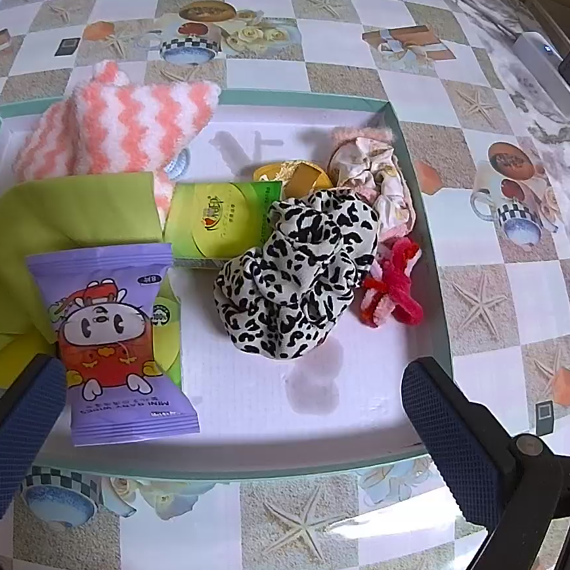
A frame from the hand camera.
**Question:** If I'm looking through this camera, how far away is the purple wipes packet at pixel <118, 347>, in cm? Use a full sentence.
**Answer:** The estimated depth of the purple wipes packet at pixel <118, 347> from the camera is 15 cm.

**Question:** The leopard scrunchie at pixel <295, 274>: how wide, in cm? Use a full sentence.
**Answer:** Measured across, the leopard scrunchie at pixel <295, 274> comes to 5 cm.

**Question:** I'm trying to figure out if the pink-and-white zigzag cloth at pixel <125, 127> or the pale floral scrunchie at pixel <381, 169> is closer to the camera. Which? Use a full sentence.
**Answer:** Comparing how far the pink-and-white zigzag cloth at pixel <125, 127> and the pale floral scrunchie at pixel <381, 169> are from the camera, the nearer is the pink-and-white zigzag cloth.

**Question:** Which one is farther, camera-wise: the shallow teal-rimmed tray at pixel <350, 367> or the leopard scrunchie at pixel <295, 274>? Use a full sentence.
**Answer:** Of the shallow teal-rimmed tray at pixel <350, 367> and the leopard scrunchie at pixel <295, 274>, the more distant from the viewpoint is the shallow teal-rimmed tray.

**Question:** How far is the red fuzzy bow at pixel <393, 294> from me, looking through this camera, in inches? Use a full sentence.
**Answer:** The range from the camera to the red fuzzy bow at pixel <393, 294> is 8 in.

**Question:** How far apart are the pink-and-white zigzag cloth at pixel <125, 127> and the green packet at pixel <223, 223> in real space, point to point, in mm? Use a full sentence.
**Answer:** The segment joining the pink-and-white zigzag cloth at pixel <125, 127> and the green packet at pixel <223, 223> has a length of 70 mm.

